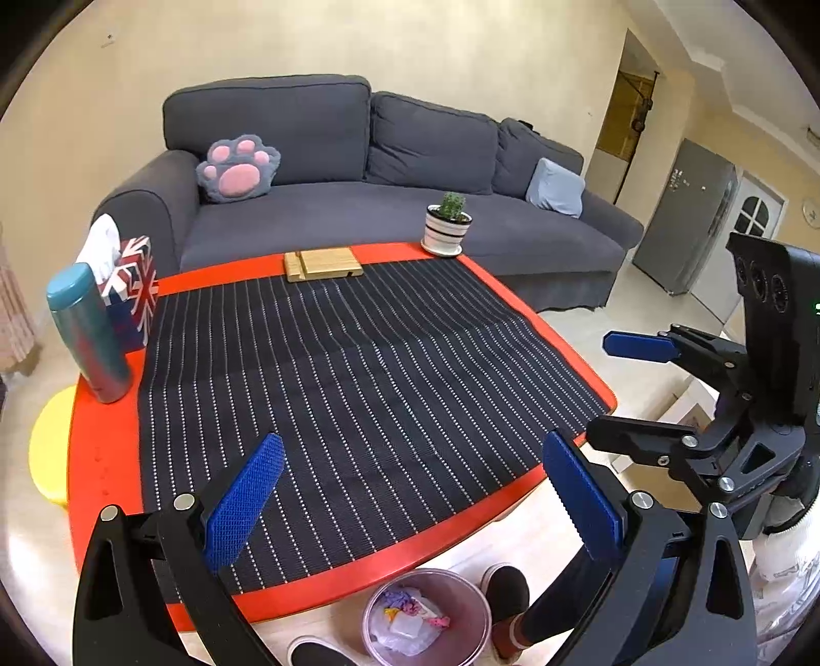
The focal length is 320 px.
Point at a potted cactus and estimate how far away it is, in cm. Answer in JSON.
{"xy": [448, 223], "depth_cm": 57.6}
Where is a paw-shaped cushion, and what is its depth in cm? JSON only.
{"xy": [240, 167], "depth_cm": 75.1}
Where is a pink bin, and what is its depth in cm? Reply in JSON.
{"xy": [459, 600], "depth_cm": 44.0}
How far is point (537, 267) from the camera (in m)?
1.140
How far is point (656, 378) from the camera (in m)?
1.328
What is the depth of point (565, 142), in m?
1.751
